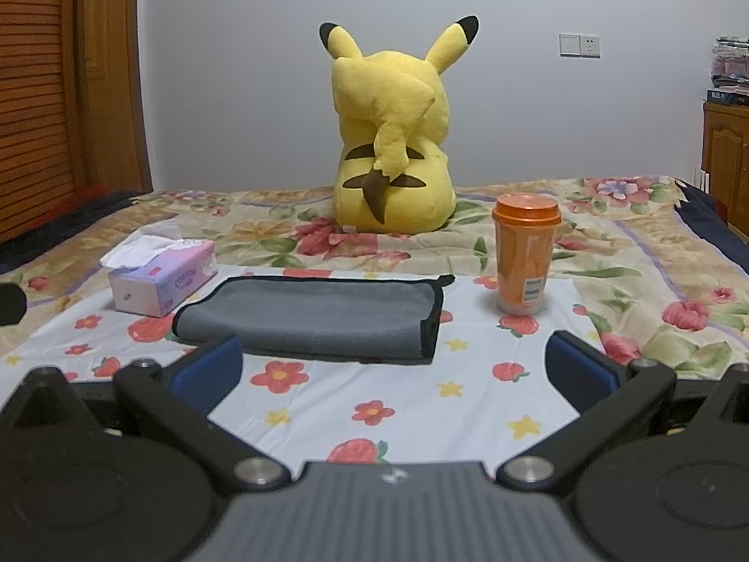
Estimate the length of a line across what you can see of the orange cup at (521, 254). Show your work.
Actual size: about 6.6 cm
Edges: (496, 254), (552, 254)
Apparent size = 552 - 496 = 56 px
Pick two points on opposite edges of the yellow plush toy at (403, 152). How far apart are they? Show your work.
Actual size: about 35.7 cm
Edges: (399, 52), (408, 234)
Apparent size = sqrt((408 - 399)^2 + (234 - 52)^2) = 182 px
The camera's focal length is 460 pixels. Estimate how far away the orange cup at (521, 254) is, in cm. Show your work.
Depth = focal length * actual size / apparent size = 460 * 6.6 / 56 = 54.2 cm
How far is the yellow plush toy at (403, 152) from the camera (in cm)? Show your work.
Depth = focal length * actual size / apparent size = 460 * 35.7 / 182 = 90.2 cm
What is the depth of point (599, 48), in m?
1.64
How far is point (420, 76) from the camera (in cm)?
85.4
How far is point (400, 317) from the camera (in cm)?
51.3
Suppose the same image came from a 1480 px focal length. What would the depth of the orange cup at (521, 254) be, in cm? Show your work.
Depth = focal length * actual size / apparent size = 1480 * 6.6 / 56 = 174.4 cm
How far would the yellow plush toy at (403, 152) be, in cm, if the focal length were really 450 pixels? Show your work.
Depth = focal length * actual size / apparent size = 450 * 35.7 / 182 = 88.3 cm
